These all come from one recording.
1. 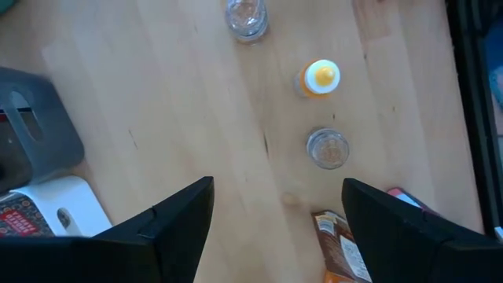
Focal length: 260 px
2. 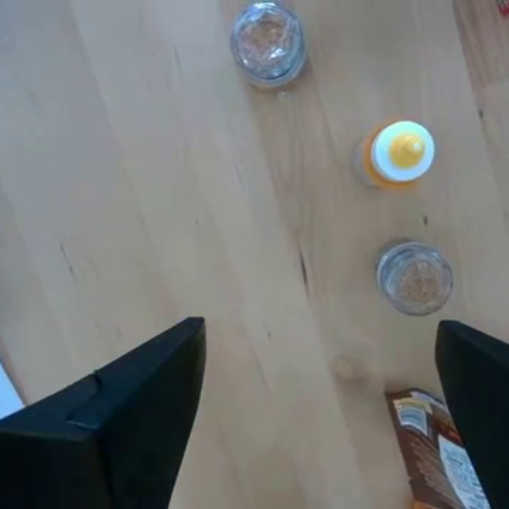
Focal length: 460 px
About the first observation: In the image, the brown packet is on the right.
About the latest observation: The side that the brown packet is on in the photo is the right.
